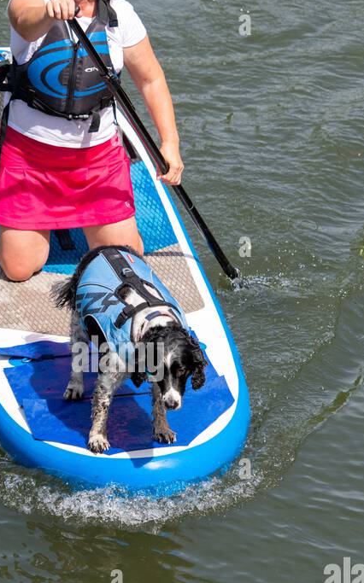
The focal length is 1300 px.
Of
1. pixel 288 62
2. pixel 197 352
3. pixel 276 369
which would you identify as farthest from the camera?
pixel 288 62

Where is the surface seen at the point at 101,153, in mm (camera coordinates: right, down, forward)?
(-471, -802, 7664)

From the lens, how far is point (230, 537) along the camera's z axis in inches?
271

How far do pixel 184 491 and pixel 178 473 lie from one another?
14cm

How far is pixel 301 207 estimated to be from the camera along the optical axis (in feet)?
32.6

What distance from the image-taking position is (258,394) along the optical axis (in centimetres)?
790

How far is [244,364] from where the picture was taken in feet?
26.8

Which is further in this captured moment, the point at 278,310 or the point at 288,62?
the point at 288,62

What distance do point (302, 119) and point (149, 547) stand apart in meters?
5.24

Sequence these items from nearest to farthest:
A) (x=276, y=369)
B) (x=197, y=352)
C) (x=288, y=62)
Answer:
1. (x=197, y=352)
2. (x=276, y=369)
3. (x=288, y=62)

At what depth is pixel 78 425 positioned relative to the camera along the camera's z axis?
6.95 m

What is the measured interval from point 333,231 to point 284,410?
7.28 ft

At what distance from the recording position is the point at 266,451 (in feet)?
24.5

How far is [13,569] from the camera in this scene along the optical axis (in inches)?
258

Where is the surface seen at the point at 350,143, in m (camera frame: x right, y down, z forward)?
(1.36, -1.19, 10.78)

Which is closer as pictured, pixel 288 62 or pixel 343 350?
pixel 343 350

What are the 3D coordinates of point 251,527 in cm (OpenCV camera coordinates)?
(38, 127, 696)

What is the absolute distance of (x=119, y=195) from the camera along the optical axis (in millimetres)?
7802

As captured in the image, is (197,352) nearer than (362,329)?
Yes

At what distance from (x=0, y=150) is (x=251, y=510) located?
2557mm

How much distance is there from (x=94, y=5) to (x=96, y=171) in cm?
96

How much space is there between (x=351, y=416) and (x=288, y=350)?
2.23 feet

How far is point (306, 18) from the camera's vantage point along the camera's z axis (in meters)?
12.6
